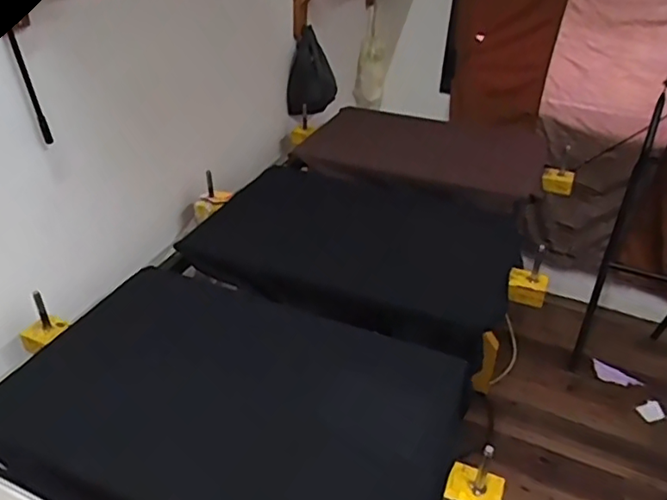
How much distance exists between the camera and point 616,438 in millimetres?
1872

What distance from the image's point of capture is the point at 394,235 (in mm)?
1494

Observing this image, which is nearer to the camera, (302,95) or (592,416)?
(302,95)

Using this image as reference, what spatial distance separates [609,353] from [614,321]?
0.522 feet

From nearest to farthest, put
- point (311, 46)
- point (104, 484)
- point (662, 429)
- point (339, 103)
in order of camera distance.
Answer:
point (104, 484)
point (311, 46)
point (662, 429)
point (339, 103)

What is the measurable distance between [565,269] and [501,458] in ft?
2.987

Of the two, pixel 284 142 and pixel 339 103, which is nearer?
pixel 284 142

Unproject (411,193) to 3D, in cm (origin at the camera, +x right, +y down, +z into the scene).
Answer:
(19.5, -14.1, 145.1)

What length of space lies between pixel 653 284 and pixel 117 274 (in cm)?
198.4

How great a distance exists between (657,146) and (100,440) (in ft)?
5.621

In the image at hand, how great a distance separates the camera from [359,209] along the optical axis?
4.939ft

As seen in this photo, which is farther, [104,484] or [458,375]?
[458,375]

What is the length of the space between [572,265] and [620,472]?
0.828 m

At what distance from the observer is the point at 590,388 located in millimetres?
2033

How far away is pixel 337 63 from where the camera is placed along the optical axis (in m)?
2.153

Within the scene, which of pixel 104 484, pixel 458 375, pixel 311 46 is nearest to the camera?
pixel 104 484

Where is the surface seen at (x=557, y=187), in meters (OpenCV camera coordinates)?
(0.570, -0.159, 1.472)

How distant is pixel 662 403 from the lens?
201.9 centimetres

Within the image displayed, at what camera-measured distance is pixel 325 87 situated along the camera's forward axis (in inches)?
64.09

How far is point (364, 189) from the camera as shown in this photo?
4.883 feet

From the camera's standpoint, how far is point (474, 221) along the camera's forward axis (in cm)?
143.1

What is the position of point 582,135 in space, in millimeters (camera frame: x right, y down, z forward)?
(861, -394, 2001)

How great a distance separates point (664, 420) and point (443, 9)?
156.6 centimetres
